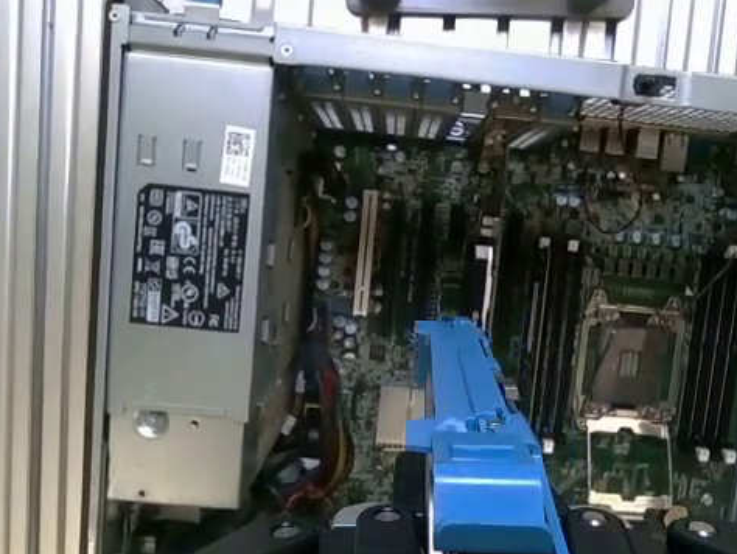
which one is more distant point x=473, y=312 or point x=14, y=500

Looks like point x=14, y=500.

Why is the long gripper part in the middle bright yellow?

It isn't yellow; it's blue.

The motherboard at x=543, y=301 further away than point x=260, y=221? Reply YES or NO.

YES

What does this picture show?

A gripper with a blue part reaches over the inside of an open computer, with a circuit board and a metal power supply in view.

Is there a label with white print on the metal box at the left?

Yes, a dark label with white print is on the metal box.

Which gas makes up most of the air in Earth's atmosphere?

Nitrogen makes up most of Earth's atmosphere.

